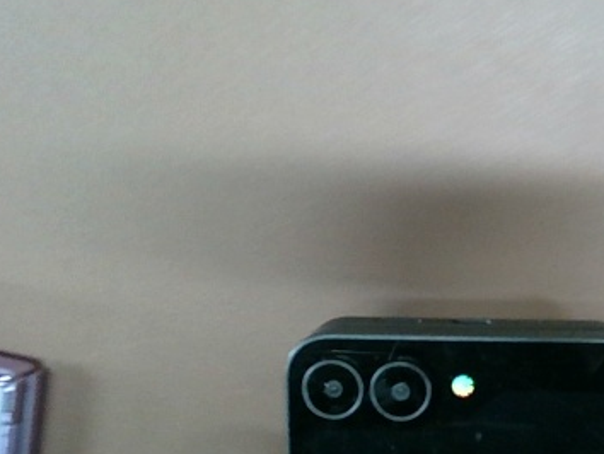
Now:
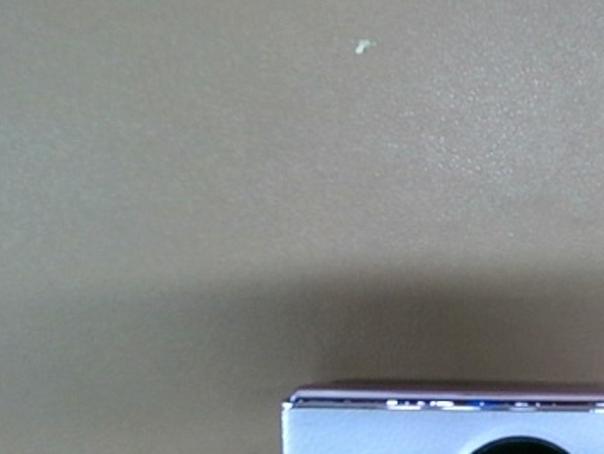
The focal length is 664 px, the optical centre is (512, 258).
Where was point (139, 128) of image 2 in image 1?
out of view
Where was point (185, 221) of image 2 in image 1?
out of view
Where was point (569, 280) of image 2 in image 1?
[17, 272]
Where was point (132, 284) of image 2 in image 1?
out of view
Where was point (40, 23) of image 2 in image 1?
out of view
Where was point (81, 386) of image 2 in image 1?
out of view
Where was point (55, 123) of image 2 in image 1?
out of view
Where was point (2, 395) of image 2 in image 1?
out of view
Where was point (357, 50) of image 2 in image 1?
out of view
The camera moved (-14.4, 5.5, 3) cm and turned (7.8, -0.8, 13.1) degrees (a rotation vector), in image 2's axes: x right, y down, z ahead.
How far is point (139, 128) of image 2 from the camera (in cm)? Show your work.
Match in image 1: out of view, so can't triangulate
Estimated depth ≈ 15.1 cm
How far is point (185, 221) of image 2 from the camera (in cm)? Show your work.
Match in image 1: out of view, so can't triangulate
Estimated depth ≈ 15.2 cm
